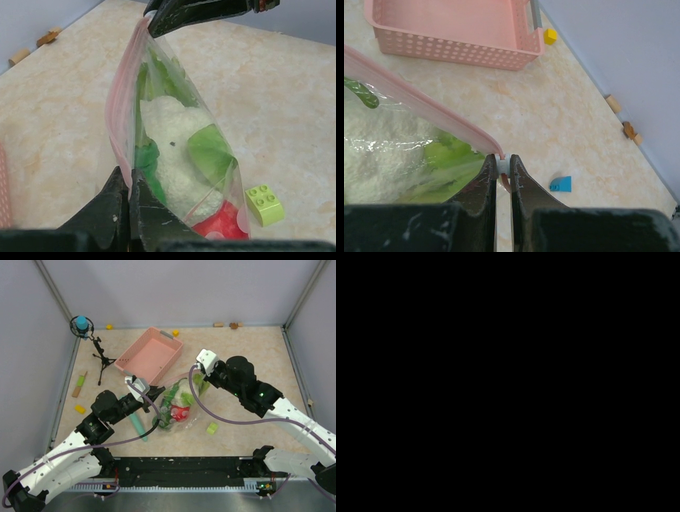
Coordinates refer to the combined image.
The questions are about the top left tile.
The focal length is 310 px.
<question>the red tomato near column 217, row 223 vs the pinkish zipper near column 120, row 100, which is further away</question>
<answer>The red tomato, it's more distant.</answer>
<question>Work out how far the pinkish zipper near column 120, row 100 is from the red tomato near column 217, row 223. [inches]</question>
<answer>About 4.7 in apart.</answer>
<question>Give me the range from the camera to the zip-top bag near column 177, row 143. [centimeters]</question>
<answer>I'd say 22.2 cm.</answer>
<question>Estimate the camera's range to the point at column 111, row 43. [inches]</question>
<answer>Depth: 28.8 in.</answer>
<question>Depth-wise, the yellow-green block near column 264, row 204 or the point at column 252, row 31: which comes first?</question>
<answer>Pretty sure it's the yellow-green block near column 264, row 204.</answer>
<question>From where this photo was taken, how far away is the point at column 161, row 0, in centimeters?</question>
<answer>Approximately 25.0 cm.</answer>
